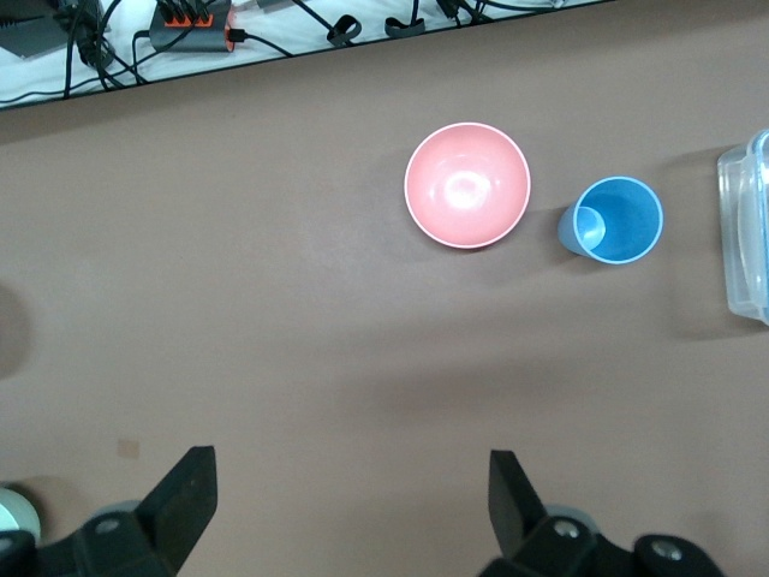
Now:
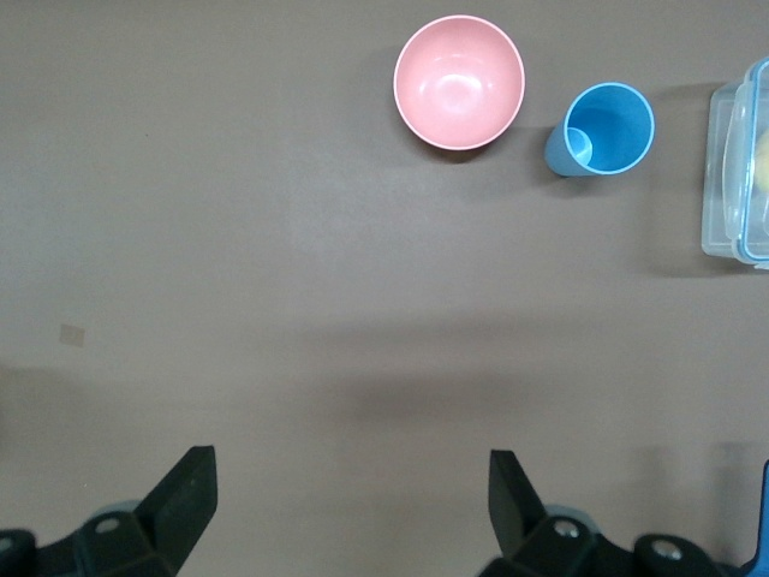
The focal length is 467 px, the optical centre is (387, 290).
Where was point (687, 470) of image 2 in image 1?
[748, 534]
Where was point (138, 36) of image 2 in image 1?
[166, 169]
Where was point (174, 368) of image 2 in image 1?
[225, 471]
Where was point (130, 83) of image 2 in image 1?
[162, 212]
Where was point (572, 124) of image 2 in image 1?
[583, 206]
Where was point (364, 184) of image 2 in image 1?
[387, 281]
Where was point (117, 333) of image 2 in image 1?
[169, 443]
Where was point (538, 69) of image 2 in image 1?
[542, 154]
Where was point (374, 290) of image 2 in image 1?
[407, 381]
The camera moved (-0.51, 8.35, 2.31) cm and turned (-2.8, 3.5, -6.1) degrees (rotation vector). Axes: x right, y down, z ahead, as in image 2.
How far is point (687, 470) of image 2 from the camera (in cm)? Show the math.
Match in image 1: (748, 534)
Lens distortion: small
With the camera's turn undone = (748, 534) rotated by (2.8, -3.5, 6.1) degrees = (672, 529)
Shift in y = 529 - 470 = 59 px
Pixels from centre = 529 - 290 = 239 px
Depth = (focal length * move down - pixels from centre * move ahead) / shift = (467 * 8.35 - 239 * 2.31) / 59 = (3899.45 - 552.09) / 59 = 3347.36 / 59 = 56.7 cm
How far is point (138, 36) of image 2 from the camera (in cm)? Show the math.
Match in image 1: (166, 169)
Lens distortion: small
With the camera's turn undone = (166, 169) rotated by (2.8, -3.5, 6.1) degrees = (142, 115)
Shift in y = 115 - 36 = 79 px
Pixels from centre = 115 - 290 = -175 px
Depth = (focal length * move down - pixels from centre * move ahead) / shift = (467 * 8.35 - (-175) * 2.31) / 79 = (3899.45 - (-404.25)) / 79 = 4303.7 / 79 = 54.5 cm
